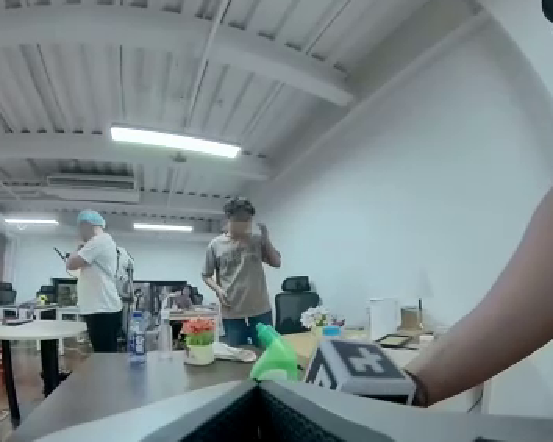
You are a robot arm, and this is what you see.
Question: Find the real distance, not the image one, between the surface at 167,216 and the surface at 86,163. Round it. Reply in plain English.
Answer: Straight-line distance, the surface at 167,216 to the surface at 86,163: 198 cm.

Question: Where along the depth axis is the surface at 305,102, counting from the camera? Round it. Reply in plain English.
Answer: In camera coordinates, the surface at 305,102 has a depth of 261 cm.

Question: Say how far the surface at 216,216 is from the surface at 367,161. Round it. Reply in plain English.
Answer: Going straight from the surface at 216,216 to the surface at 367,161 covers 373 cm.

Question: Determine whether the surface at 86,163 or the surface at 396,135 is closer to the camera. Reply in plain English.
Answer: Checking the surface at 86,163 against the surface at 396,135, the one with less depth is the surface at 396,135.

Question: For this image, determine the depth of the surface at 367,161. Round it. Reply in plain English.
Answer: The surface at 367,161 sits 208 cm from the camera.

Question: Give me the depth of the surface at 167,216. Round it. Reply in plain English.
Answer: The depth of the surface at 167,216 is 475 cm.

